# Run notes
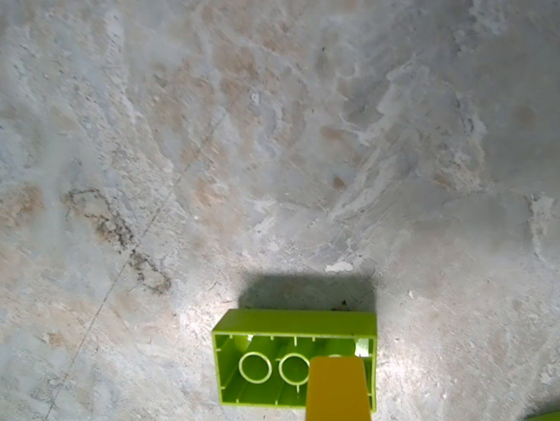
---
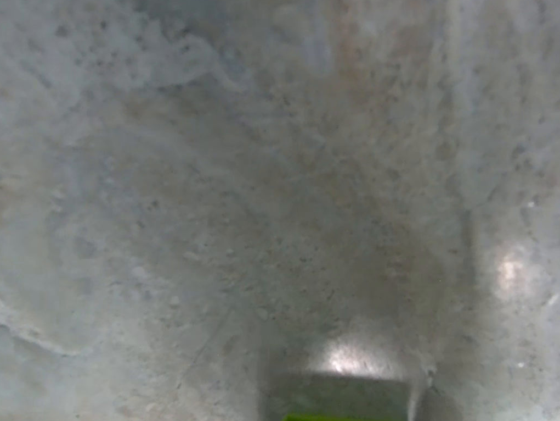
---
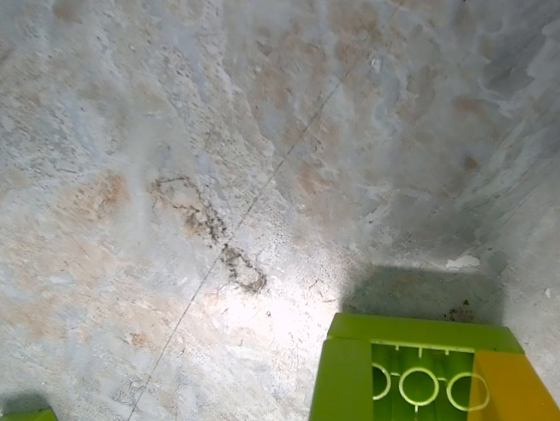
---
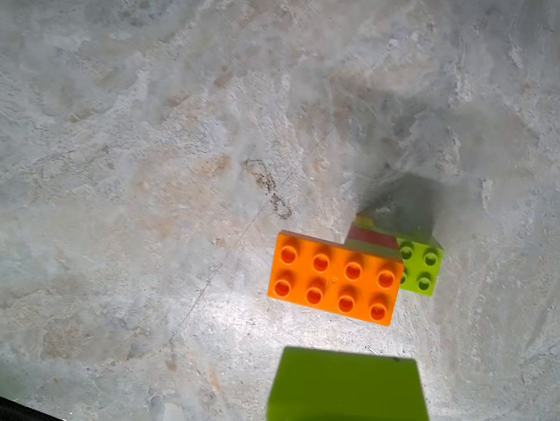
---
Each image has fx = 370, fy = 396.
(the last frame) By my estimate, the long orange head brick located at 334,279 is 18.9 cm from the camera.
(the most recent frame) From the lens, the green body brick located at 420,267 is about 23.3 cm away.
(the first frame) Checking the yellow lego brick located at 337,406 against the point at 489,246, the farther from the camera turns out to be the point at 489,246.
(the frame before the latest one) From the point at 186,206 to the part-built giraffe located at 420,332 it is 9.5 cm.
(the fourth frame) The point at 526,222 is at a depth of 27.0 cm.
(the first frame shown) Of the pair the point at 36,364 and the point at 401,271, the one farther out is the point at 36,364.
